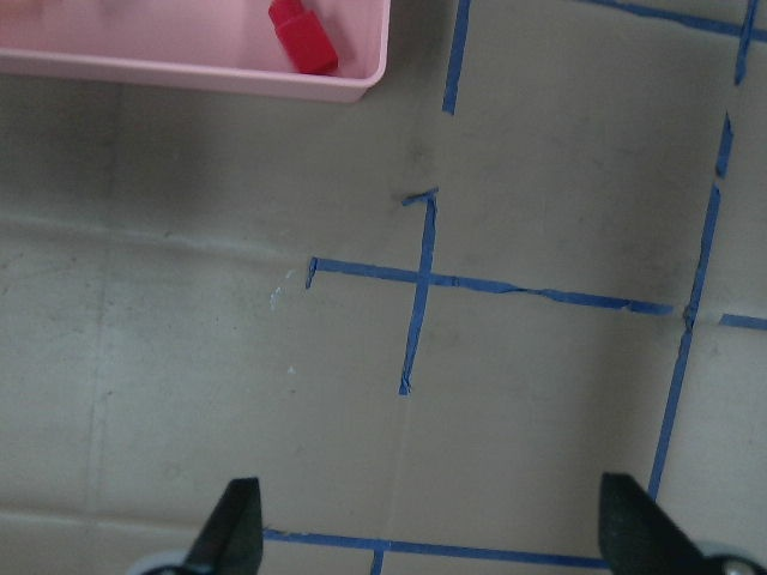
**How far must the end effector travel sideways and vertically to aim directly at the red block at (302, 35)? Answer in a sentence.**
The end effector points straight at the red block at (302, 35) after shifting 0.072 m to the left and 0.210 m up.

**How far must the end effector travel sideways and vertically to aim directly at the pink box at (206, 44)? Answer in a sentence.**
The end effector points straight at the pink box at (206, 44) after shifting 0.149 m to the left and 0.212 m up.

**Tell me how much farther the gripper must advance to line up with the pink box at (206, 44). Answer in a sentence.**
The gripper's remaining advance to be level with the pink box at (206, 44) is 0.287 m.

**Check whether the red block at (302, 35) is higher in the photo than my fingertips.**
Yes.

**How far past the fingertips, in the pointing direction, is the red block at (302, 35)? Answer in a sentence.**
In the gripper's forward direction, the gap from the tips to the red block at (302, 35) measures 0.263 m.

